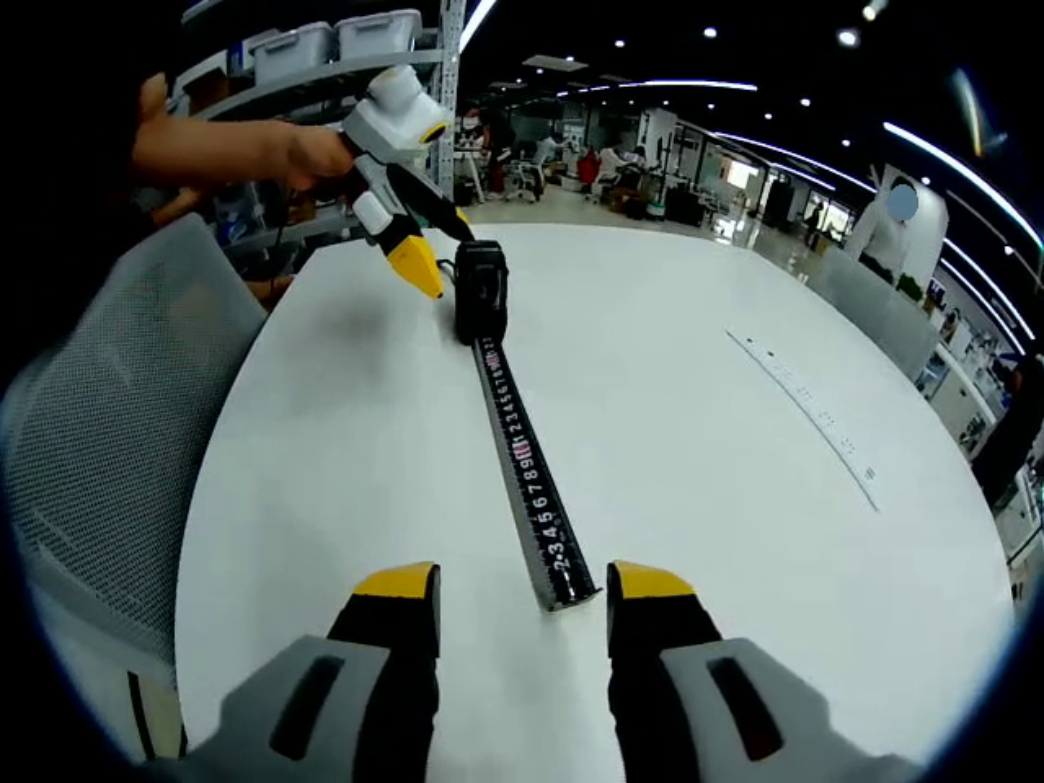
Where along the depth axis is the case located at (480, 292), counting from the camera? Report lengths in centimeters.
28.7 cm

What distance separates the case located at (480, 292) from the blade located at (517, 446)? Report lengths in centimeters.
14.4 cm

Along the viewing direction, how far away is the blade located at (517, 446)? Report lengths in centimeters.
22.3 cm

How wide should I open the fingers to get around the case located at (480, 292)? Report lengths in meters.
0.046 m

